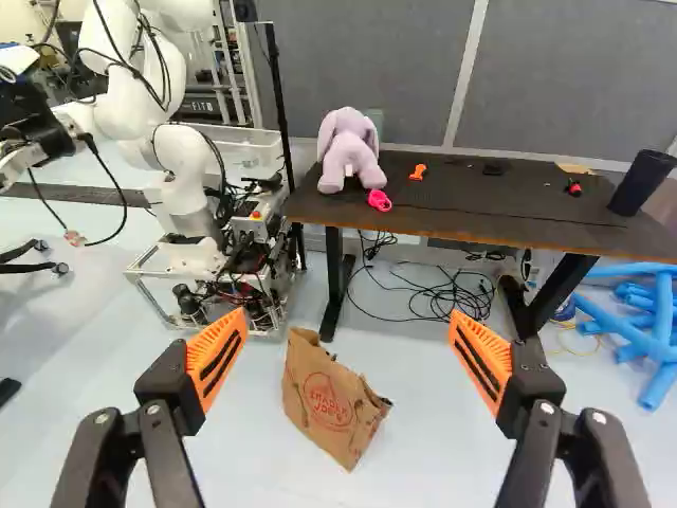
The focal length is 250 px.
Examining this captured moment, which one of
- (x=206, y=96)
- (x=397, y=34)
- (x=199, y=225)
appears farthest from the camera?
(x=206, y=96)

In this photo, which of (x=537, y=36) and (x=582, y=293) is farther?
(x=582, y=293)

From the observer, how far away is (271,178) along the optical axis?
40.80 inches

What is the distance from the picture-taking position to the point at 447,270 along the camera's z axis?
1.473 m

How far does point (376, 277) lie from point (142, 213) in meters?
1.866

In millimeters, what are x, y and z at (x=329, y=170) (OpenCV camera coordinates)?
(-54, -274, 739)

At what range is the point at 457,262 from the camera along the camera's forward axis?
4.813 feet

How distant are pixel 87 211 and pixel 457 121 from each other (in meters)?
2.654

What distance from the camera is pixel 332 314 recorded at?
3.852ft

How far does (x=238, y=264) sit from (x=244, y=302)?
24.5 cm

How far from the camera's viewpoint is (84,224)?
179.1 cm

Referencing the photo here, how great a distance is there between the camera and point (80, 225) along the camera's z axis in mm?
1787

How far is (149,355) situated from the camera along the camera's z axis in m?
1.069

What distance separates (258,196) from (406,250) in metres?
0.863

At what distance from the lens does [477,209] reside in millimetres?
725

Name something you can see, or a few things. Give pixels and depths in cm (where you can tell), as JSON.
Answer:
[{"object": "pink plush toy", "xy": [348, 150], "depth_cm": 72.8}, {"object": "dark-topped table", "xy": [476, 218], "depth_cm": 68.1}, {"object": "bag", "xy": [330, 402], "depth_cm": 76.4}, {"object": "black cup", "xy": [641, 183]}]

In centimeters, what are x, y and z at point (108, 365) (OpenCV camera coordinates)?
(-99.7, 42.2, 103.0)

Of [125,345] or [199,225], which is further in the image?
[125,345]
